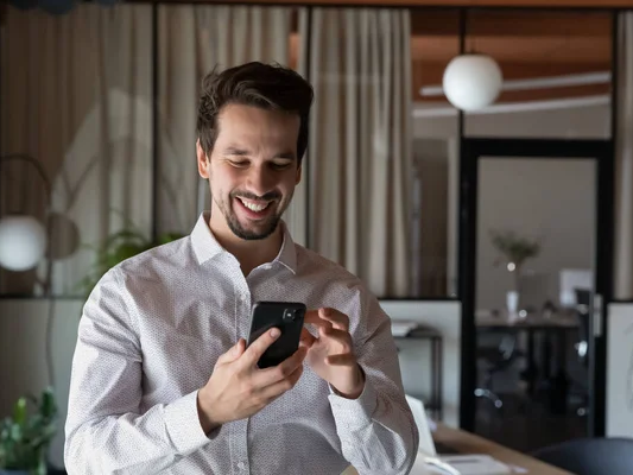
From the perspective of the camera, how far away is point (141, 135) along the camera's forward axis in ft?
20.1

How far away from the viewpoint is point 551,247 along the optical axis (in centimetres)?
654

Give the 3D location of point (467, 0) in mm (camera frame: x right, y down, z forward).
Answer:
(958, -1505, 6228)

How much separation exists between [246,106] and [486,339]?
17.0 feet

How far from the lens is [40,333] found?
610cm

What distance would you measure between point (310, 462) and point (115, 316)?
0.40 meters

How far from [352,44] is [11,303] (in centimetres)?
268

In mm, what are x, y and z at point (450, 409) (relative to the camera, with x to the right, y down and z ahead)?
(866, 1107, 6326)

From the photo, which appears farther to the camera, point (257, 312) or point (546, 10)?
point (546, 10)

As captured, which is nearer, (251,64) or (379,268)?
(251,64)

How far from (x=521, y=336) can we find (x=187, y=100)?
110 inches

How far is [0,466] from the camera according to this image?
5364mm

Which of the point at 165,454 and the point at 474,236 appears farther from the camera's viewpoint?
the point at 474,236

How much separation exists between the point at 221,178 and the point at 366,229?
4731mm

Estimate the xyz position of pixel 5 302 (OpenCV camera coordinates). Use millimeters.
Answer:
(-1923, 400, 6093)

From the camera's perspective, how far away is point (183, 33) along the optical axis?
20.2 ft

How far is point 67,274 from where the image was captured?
20.1 ft

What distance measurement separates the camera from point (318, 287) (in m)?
1.71

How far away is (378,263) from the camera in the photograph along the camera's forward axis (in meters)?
6.26

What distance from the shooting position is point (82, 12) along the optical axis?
240 inches

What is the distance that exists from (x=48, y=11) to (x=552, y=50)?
315 cm
